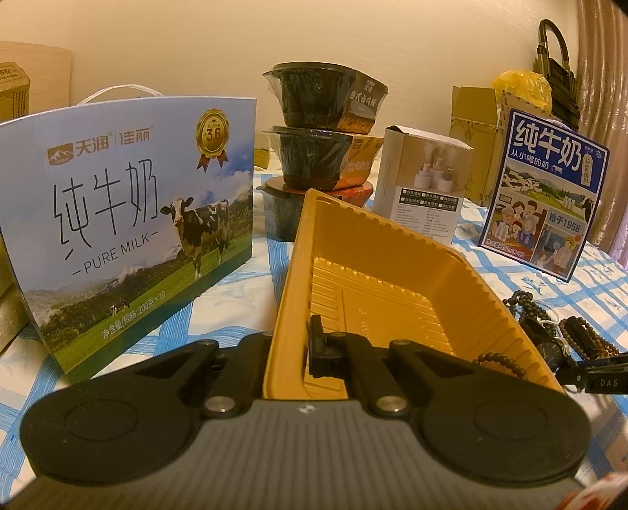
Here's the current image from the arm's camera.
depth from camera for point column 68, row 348 6.0 inches
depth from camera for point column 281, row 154 15.8 inches
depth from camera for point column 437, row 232 18.8 inches
